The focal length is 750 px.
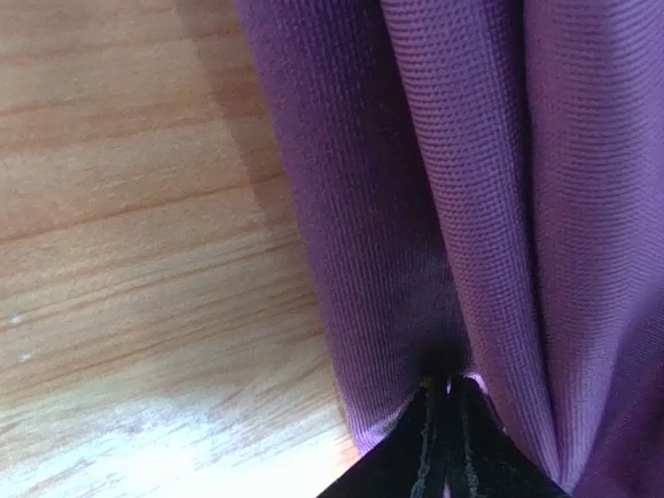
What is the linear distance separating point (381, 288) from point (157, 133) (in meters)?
0.04

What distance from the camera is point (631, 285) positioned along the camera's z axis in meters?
0.10

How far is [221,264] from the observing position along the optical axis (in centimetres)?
10.2

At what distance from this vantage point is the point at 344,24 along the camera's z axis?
0.280 ft

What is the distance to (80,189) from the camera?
0.277 ft

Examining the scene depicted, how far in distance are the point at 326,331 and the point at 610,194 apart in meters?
0.05

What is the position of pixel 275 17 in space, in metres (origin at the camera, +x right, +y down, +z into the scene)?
(-0.006, -0.024, 0.082)

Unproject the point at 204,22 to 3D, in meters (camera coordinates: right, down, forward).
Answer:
(-0.013, -0.023, 0.081)

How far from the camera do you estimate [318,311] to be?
0.12m

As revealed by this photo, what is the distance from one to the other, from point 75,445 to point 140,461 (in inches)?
0.48

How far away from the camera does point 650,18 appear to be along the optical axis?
8.1cm

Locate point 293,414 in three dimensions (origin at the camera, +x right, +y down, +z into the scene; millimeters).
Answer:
(-6, 29, 131)

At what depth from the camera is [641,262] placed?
0.10m

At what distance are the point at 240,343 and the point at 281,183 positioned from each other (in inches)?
1.06

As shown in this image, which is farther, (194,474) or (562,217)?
(194,474)

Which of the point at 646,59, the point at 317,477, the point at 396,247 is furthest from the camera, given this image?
the point at 317,477

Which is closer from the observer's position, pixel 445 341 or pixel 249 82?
pixel 249 82

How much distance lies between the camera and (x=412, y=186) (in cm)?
10.3

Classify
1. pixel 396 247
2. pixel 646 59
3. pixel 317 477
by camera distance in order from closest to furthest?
pixel 646 59
pixel 396 247
pixel 317 477

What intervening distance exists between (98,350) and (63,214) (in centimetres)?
2.1

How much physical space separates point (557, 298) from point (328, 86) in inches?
1.70

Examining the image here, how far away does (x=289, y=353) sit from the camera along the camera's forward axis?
0.396ft

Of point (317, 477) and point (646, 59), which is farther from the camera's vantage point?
point (317, 477)
